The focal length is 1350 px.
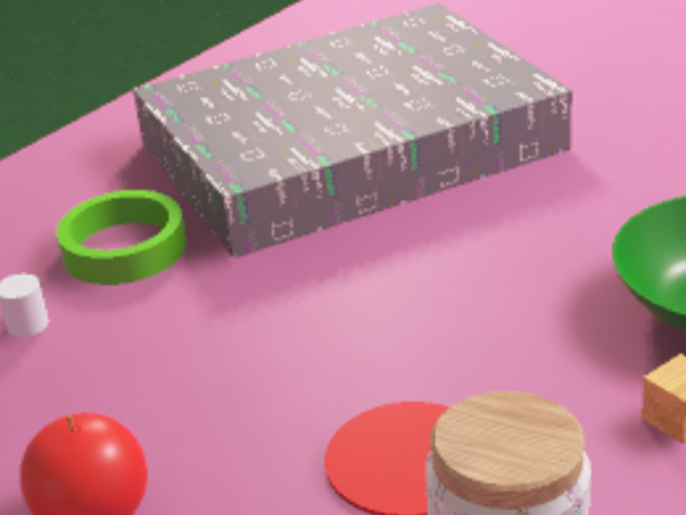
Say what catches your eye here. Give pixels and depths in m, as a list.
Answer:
- box [349,125]: 1.036 m

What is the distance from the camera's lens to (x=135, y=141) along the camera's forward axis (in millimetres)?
1159

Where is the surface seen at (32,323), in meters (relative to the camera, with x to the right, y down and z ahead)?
(-0.215, 0.045, 0.924)

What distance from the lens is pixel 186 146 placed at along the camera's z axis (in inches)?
40.55

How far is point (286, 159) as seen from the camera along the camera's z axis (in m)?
0.999

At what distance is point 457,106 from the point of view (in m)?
1.046

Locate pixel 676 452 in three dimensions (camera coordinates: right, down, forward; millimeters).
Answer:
(191, 112, 779)

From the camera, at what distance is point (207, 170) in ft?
3.268

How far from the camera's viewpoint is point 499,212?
3.325 feet

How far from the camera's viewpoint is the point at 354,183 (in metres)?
1.005

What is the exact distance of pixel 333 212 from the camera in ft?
3.311
